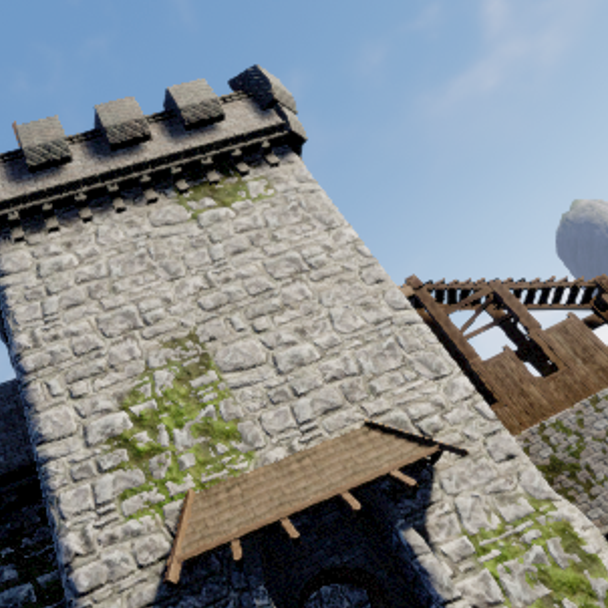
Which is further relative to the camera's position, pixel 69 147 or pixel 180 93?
pixel 180 93

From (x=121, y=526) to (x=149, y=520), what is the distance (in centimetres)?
57

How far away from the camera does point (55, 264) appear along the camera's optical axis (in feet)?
54.6

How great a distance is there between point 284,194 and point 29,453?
32.9 feet

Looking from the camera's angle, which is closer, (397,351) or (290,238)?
(397,351)

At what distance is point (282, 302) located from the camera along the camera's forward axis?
16908mm

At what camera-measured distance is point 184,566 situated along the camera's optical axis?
1313 centimetres

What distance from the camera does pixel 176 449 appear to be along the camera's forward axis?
14.4 m

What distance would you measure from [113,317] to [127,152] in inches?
226

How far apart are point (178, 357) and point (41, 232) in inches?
223

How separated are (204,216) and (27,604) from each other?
10500 millimetres

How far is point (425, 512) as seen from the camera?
1449 centimetres

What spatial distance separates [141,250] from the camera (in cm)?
1729

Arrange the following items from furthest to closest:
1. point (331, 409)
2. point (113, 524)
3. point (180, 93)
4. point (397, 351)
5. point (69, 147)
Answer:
point (180, 93) → point (69, 147) → point (397, 351) → point (331, 409) → point (113, 524)

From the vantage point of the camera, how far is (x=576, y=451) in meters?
17.8

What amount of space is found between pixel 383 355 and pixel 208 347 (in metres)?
4.18

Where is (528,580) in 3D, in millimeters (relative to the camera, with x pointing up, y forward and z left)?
(-4983, 14076, -3922)

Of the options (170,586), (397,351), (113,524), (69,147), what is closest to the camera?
(170,586)

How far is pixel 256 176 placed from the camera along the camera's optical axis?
1946 centimetres

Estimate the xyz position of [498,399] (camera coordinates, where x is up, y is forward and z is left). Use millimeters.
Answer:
(-2445, 19898, -5074)

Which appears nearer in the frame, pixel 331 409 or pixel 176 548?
pixel 176 548

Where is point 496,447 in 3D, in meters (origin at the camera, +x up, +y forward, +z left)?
(-2.91, 15.51, -3.86)

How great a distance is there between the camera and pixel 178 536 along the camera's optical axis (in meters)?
12.8
